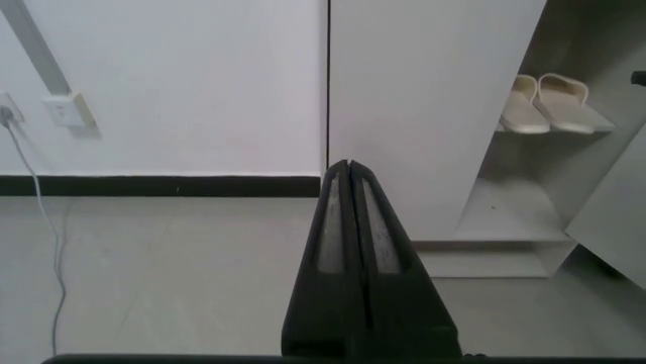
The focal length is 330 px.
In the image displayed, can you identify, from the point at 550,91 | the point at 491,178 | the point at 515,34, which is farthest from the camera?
the point at 491,178

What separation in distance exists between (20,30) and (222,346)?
676 mm

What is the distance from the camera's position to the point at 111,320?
0.628 meters

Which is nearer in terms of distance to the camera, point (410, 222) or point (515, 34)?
point (515, 34)

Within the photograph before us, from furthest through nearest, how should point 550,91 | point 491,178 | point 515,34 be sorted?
point 491,178
point 550,91
point 515,34

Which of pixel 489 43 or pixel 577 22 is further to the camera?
pixel 577 22

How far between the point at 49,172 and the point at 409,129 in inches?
33.53

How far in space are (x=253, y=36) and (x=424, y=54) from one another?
1.163ft

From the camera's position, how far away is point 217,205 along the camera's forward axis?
32.10 inches

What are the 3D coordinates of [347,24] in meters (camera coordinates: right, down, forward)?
(0.029, -0.176, 0.357)

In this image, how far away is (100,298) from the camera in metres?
0.657

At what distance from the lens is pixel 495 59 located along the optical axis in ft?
1.259

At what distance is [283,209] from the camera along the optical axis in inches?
31.67

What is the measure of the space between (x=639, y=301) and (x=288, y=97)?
0.838m

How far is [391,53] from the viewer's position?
1.241ft

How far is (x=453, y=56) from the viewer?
0.382m

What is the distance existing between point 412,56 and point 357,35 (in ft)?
0.227

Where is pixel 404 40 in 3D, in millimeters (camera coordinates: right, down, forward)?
(94, -165, 370)

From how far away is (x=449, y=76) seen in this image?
1.304 ft

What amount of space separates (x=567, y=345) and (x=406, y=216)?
407 mm

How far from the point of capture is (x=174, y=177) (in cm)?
79.0

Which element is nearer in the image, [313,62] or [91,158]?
[313,62]

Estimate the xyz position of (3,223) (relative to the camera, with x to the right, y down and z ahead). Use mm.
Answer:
(-762, 90, 778)
